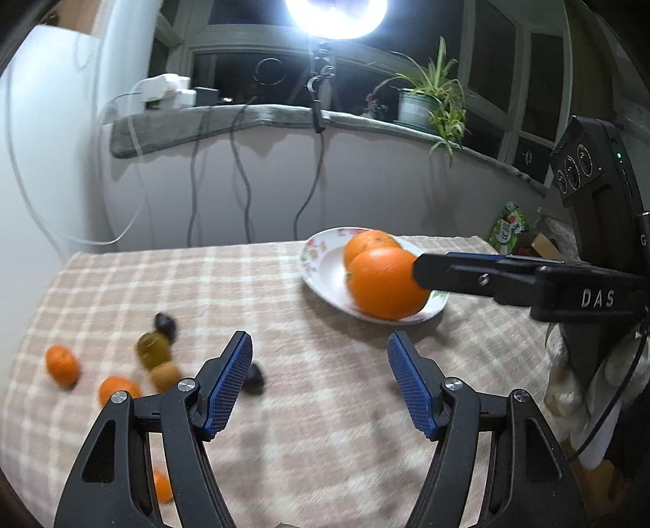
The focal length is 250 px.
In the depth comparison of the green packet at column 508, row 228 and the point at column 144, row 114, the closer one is the point at column 144, row 114.
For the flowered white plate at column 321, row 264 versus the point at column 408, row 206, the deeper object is the point at column 408, row 206.
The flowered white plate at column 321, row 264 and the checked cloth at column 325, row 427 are 18.2 cm apart.
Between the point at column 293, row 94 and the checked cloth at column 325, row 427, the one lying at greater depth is the point at column 293, row 94.
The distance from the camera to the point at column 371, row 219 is 60.3 cm.
